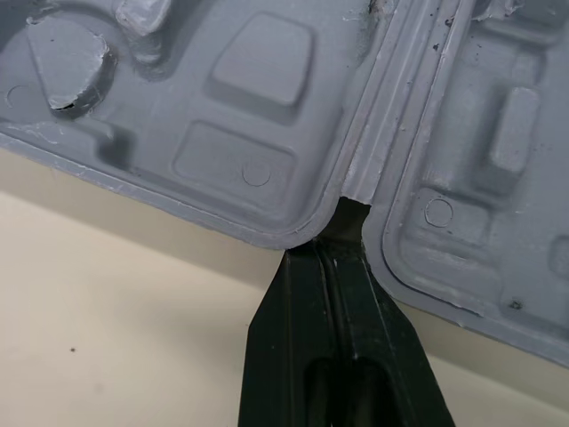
Operator: Estimate how far the point at (345,382) lies from the point at (111,98) in the physical scene. Answer in cm.
Robot: 9.6 centimetres
Operator: Guess how far the point at (49,53) is from the lens. Answer in cm.
Robot: 10.1 centimetres
Operator: What's the extra depth of the point at (95,221) beyond the point at (345,382), in cm?
Robot: 4.4 centimetres
Operator: how far away is the point at (135,398) from the camera in this shot
Answer in cm.
Robot: 9.7 centimetres
Operator: I want to know how far the point at (353,54) is from the camera. Answer in cm.
Robot: 10.1 centimetres
Operator: Tell me the distance from the viewpoint to the point at (111,98). Answer in cm.
Robot: 10.0 centimetres
Operator: Looking at this photo, what's the depth of the point at (96,354), in cm?
Robot: 10.0 centimetres
